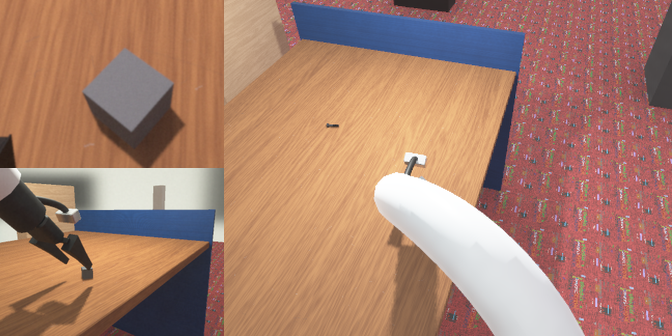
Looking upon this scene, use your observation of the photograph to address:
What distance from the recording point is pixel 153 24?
0.584ft

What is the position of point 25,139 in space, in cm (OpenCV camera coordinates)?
(-3.9, 2.5, 15.9)

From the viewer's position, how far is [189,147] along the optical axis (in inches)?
5.88

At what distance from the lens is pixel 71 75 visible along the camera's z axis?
0.170 meters

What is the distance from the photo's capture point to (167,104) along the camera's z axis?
0.150m

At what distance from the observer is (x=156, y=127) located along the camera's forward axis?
154 millimetres

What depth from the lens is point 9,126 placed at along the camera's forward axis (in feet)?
0.532

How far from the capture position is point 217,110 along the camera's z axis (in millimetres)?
155

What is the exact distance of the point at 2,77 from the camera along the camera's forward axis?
0.174 m

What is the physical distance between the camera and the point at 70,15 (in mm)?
186

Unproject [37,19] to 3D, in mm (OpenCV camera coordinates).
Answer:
(-40, -35, 187)
